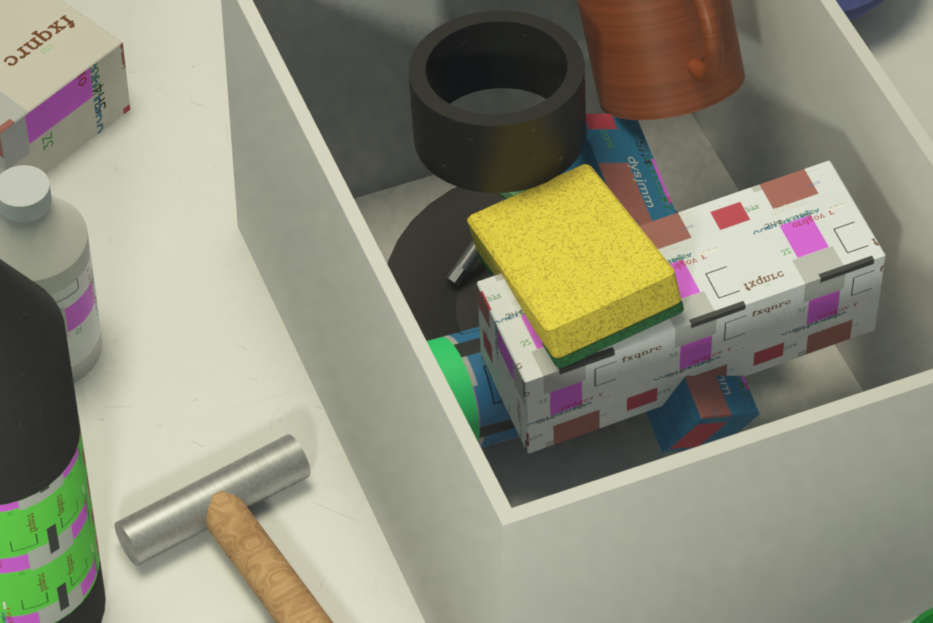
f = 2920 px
### What's the depth to the sponge at [576, 265]? Round it. Tell me briefly.
Looks like 1.5 meters.

### I'd like to know the distance between the surface at [839, 389] and the box at [735, 319]. Round it. Tell me briefly.
About 0.2 meters.

### Tell me the distance from the viewpoint to the box at [735, 319]. Round it. Tell me briefly.
It's roughly 1.5 meters from the lens.

### Under 3 meters from the camera, the hammer at [232, 526]? (yes/no)
yes

### Could you check if the surface at [717, 377] is closer to the camera than 0.94 meters? (yes/no)
no

### Work out how far the surface at [875, 138] is from the camera's viewpoint. Round it. Tell me briefly.
It's about 1.6 meters away.

### What's the distance from my viewpoint to the surface at [496, 408]? Round it. Tell me briefly.
Somewhere near 1.6 meters.

